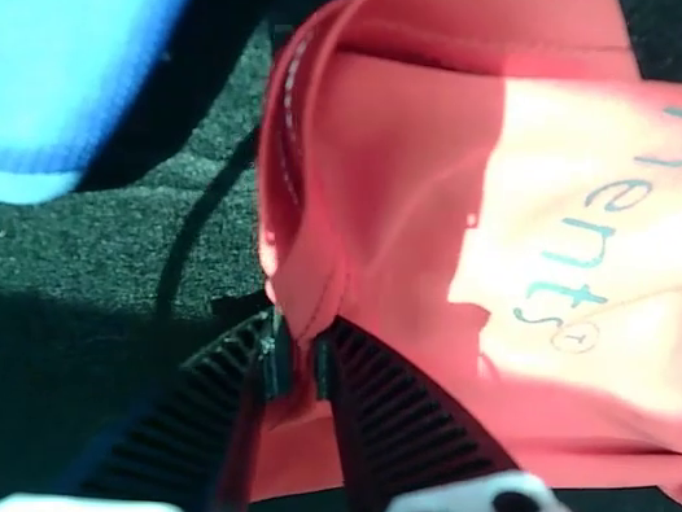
Please tell me the depth of the surface at (237, 51) as seen from the camera. Roughly is fine. Tell me briefly.
I'd say 12 centimeters.
Find the depth of the surface at (418, 436). Roughly is fine. Tell me briefly.
9 centimeters from the camera.
What's the distance to the surface at (173, 191) from the camera position? Roughly is fine. Tell me briefly.
14 centimeters from the camera.
Which is closer: the surface at (444, 503), the surface at (117, 151)? Tell me briefly.
Pretty sure it's the surface at (444, 503).
10 centimeters — is the surface at (148, 209) closer than that to the camera?
no
